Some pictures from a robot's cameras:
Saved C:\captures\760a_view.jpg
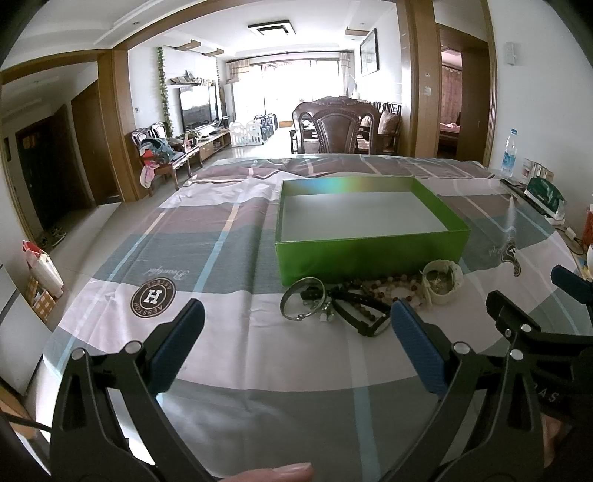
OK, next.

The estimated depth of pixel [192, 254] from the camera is 375 mm.
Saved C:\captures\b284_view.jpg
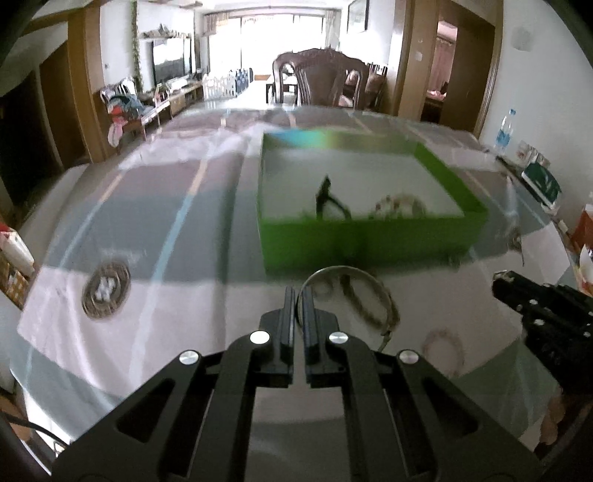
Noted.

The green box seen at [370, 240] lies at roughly 209 mm from the camera.
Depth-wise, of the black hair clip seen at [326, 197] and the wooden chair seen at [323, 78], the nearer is the black hair clip.
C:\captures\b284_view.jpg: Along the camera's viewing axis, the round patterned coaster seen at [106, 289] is 196 mm out.
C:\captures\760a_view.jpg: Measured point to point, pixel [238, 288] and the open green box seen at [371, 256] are 182 mm apart.
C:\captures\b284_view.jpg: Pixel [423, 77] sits 1620 mm from the camera.
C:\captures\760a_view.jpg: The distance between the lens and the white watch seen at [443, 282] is 264 mm.
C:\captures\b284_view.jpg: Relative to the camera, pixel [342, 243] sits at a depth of 208 mm.
